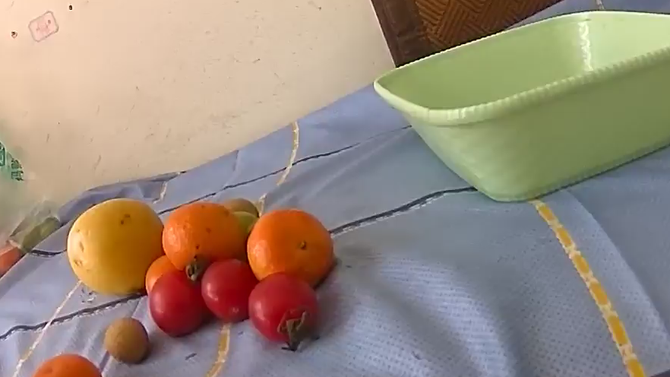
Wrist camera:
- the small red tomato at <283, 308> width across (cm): 2.9
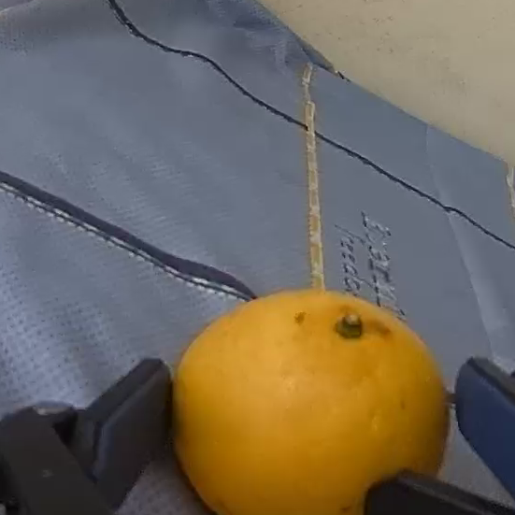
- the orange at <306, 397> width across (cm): 5.7
